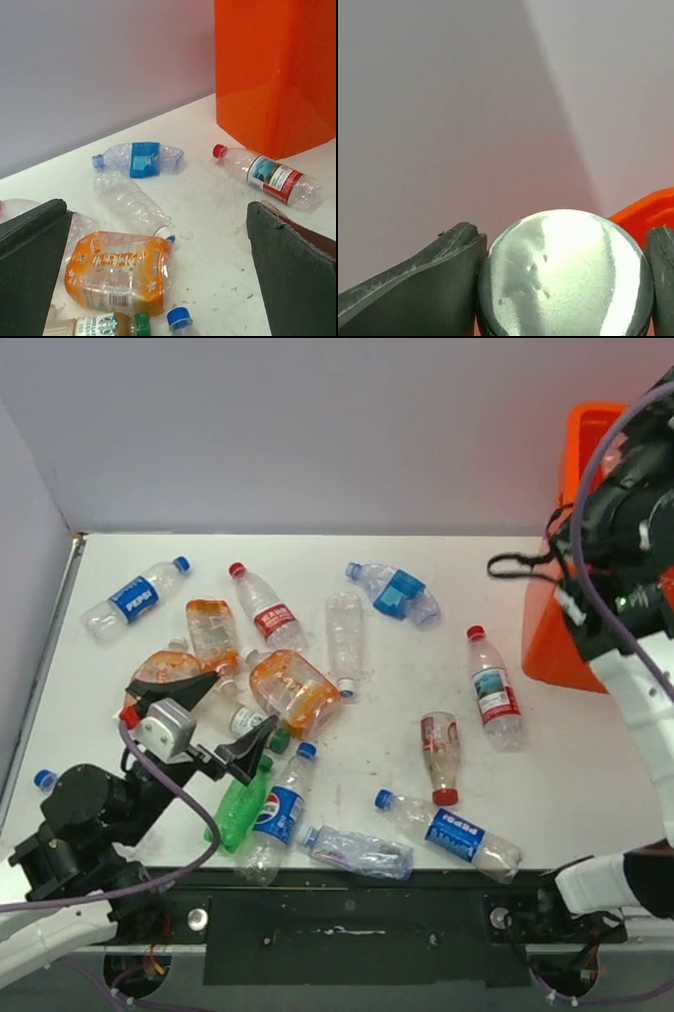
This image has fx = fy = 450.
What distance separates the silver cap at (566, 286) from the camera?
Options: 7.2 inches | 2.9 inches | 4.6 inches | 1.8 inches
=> 4.6 inches
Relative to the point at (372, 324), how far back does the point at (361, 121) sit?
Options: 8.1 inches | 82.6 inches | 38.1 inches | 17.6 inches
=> 17.6 inches
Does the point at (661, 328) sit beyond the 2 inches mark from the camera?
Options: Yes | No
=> Yes
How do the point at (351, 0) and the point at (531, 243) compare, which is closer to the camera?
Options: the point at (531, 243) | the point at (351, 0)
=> the point at (531, 243)
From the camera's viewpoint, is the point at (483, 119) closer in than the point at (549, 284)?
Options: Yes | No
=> No
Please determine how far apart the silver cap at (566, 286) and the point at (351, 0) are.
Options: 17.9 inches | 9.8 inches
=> 17.9 inches
